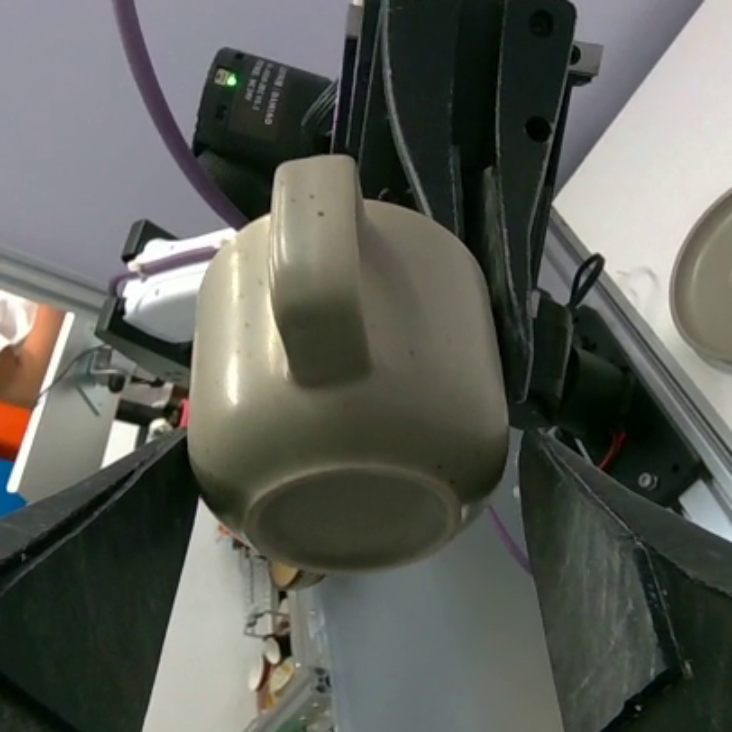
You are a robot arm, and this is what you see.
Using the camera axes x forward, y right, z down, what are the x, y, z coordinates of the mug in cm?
[11.7, -0.5, 1.2]

